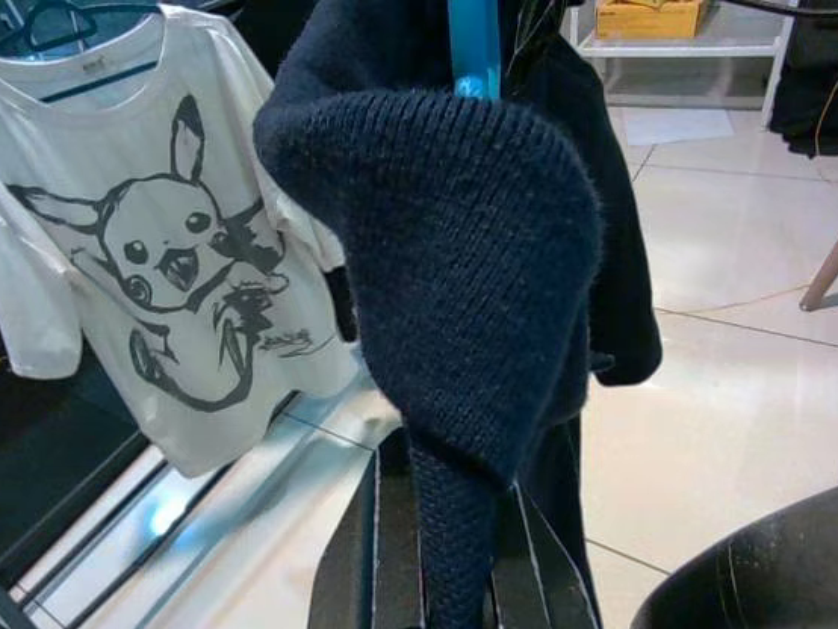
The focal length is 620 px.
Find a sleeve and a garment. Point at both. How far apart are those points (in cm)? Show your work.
Sleeve: pixel (24, 268), depth ≈ 69.6 cm
Garment: pixel (129, 223), depth ≈ 73.0 cm
Gap across the image ≈ 12.0 cm
Depth gap = 73.0 − 69.6 = 3.4 cm
Straight-line distance = √(gap across the image² + depth gap²) = √(12.0² + 3.4²) = 12.5 cm
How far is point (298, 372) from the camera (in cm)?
98.2
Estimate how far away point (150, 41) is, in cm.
65.9
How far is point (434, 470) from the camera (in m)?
0.076
